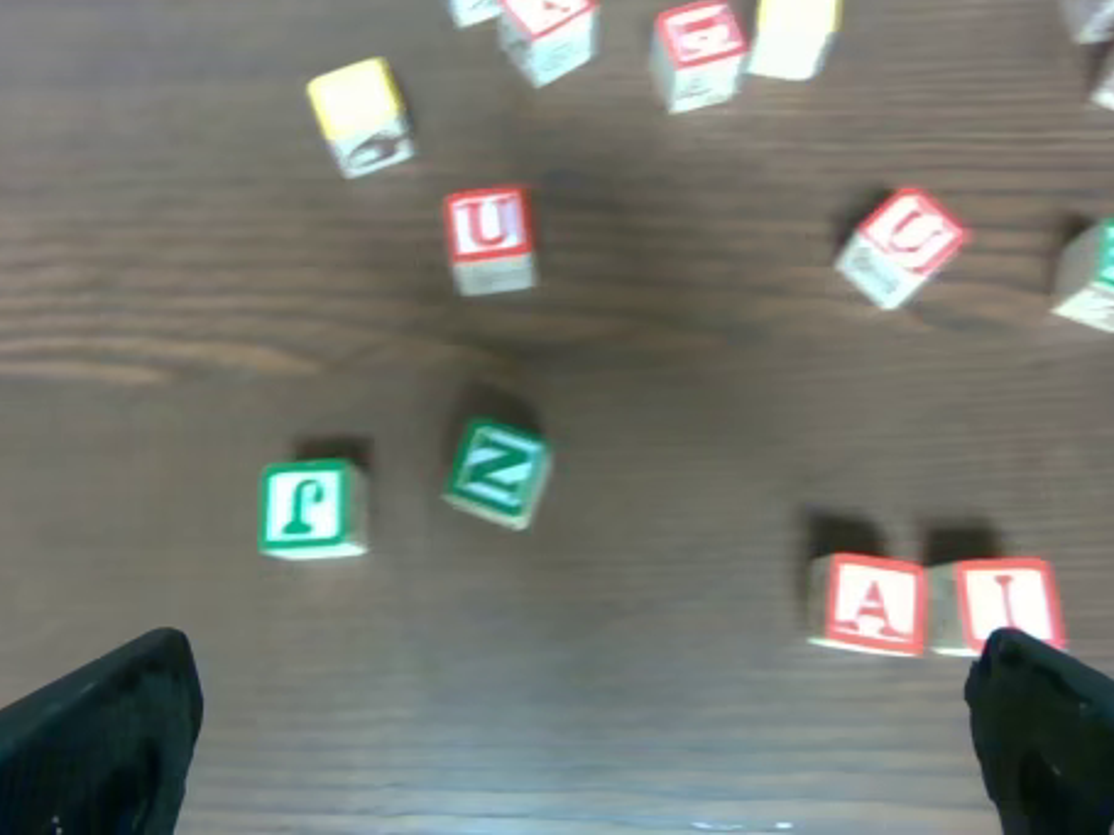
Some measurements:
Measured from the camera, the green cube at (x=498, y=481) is 274mm away.
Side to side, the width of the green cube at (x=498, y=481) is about 31mm.
